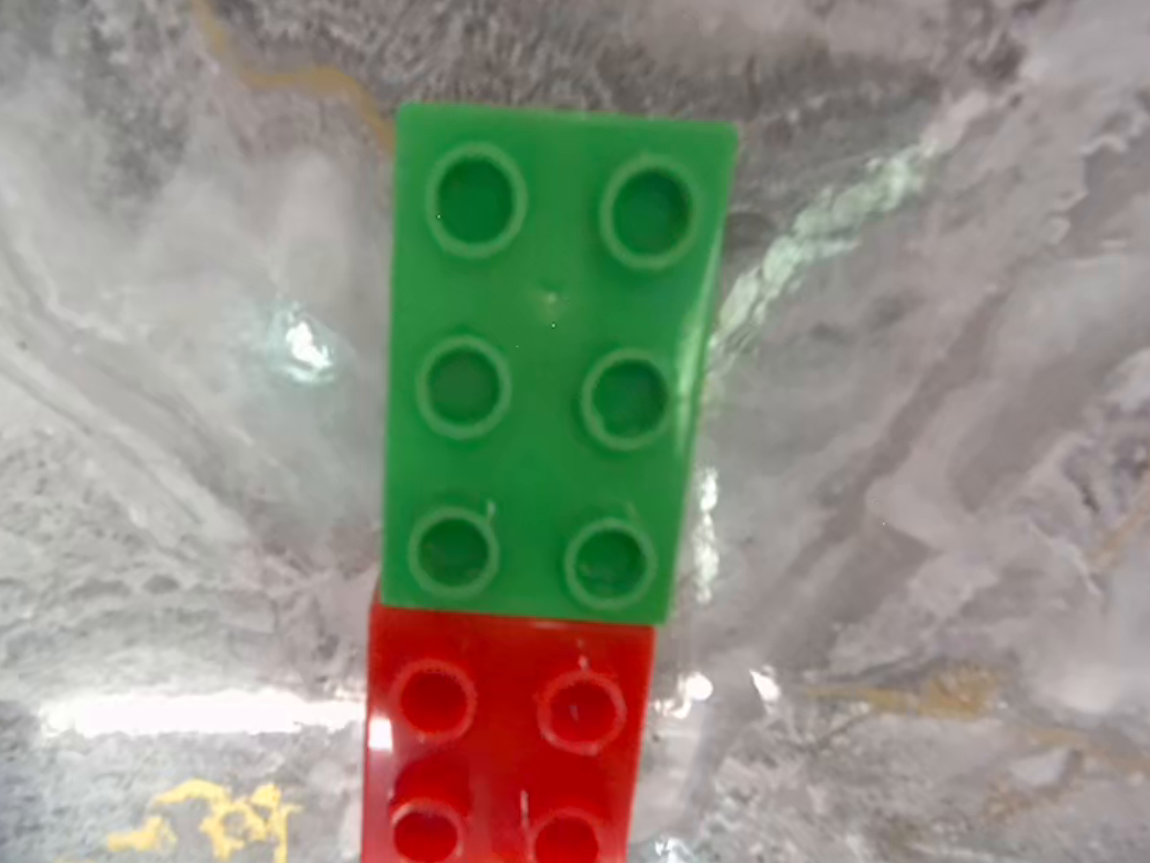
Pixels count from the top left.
the green studded plastic brick near (563, 217) breadth - 1.2 in
the green studded plastic brick near (563, 217) camera depth - 3.5 in
